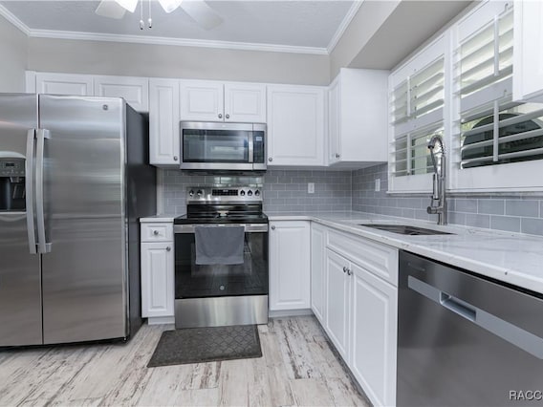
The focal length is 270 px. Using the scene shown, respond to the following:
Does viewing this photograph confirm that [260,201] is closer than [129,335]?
No

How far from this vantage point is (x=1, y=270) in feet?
6.20

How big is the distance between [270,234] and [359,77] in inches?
59.4

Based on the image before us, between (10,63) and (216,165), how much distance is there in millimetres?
1817

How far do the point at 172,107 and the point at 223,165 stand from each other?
69 cm

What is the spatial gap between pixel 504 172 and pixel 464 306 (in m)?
0.84

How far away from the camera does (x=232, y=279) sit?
231 cm

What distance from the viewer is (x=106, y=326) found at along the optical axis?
6.55 ft

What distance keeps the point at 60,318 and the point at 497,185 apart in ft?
9.19

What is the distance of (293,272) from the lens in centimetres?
243

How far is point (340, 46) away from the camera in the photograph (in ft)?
7.67

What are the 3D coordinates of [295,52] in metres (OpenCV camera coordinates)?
(0.24, -1.48, 2.66)

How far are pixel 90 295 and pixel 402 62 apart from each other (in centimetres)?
286

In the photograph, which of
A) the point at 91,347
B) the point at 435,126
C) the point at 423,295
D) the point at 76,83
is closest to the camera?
the point at 423,295

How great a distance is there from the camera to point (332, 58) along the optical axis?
260 centimetres

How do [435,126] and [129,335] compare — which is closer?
[435,126]

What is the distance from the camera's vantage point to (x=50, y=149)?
1884 mm

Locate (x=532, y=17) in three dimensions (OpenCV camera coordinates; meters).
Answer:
(0.76, -0.54, 0.78)

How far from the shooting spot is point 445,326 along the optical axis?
0.83m

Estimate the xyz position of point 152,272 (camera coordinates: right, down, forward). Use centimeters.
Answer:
(-99, 58, 229)

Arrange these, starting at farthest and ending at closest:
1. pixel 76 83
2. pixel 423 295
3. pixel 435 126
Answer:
pixel 76 83 → pixel 435 126 → pixel 423 295

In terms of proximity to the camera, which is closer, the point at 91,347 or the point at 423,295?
the point at 423,295

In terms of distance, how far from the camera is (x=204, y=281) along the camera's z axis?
229cm
